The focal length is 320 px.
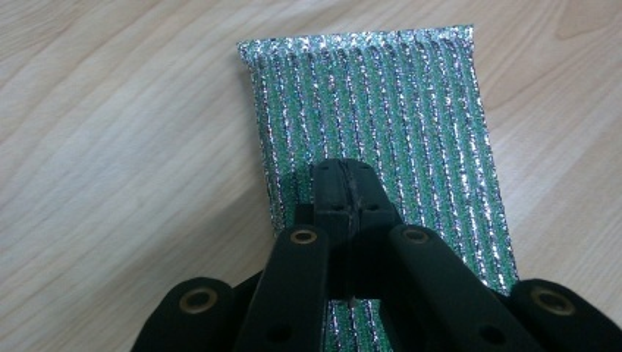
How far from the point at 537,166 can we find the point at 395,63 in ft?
0.267

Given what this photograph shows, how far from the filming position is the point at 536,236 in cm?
13.4

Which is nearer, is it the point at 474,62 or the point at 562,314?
the point at 562,314

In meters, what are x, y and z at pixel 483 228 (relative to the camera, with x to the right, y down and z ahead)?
(0.071, 0.021, 0.128)

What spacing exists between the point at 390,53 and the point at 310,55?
0.103ft

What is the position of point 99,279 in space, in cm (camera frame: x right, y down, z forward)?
(-7.3, 3.6, 10.9)

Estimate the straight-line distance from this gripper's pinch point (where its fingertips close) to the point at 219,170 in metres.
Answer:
0.046

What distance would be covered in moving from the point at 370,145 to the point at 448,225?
3.9 centimetres

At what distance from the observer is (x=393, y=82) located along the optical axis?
118 millimetres

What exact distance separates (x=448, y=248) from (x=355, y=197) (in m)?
0.026

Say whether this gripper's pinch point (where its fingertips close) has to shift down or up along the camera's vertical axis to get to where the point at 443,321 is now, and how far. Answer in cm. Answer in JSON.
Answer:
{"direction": "down", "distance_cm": 1.7}

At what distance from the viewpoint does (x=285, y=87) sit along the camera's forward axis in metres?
0.109

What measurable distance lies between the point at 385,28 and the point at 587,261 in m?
0.134

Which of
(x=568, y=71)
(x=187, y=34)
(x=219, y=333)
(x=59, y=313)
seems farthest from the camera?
(x=568, y=71)

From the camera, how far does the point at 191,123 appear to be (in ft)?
0.400

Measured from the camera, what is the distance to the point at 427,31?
0.406 ft

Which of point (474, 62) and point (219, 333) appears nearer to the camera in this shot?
point (219, 333)

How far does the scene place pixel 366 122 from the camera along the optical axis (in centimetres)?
11.2

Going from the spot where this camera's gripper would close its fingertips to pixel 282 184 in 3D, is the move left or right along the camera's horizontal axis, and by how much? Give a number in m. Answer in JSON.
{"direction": "left", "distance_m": 0.020}

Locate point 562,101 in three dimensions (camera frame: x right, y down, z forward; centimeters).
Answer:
(11.8, -3.4, 14.7)

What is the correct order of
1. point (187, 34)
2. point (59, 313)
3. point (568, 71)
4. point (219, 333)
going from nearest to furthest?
point (219, 333)
point (59, 313)
point (187, 34)
point (568, 71)

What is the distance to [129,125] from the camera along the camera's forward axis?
0.389ft

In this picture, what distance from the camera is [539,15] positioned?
153mm

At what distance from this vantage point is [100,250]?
0.362ft

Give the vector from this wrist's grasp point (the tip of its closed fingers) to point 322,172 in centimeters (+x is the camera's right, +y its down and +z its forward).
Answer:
(-0.7, -0.8, -1.5)

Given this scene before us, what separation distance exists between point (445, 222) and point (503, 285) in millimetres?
31
